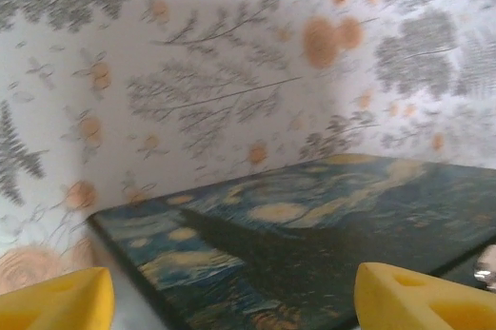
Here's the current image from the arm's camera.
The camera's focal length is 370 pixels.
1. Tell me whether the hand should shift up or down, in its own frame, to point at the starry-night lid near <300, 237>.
In gripper coordinates, the vertical direction toward the starry-night lid near <300, 237> is down.
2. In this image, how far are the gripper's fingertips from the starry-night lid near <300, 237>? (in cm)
The gap between the jaw tips and the starry-night lid near <300, 237> is about 8.7 centimeters.
